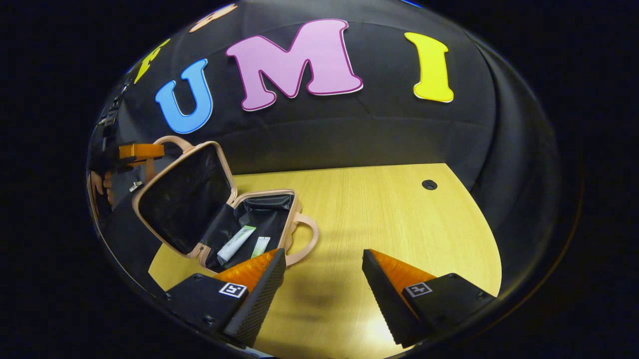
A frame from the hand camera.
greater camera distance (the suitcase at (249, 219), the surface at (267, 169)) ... surface at (267, 169)
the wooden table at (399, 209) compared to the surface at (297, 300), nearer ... surface at (297, 300)
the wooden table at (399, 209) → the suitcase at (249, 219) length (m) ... 0.45
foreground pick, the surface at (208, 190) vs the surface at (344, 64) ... surface at (344, 64)
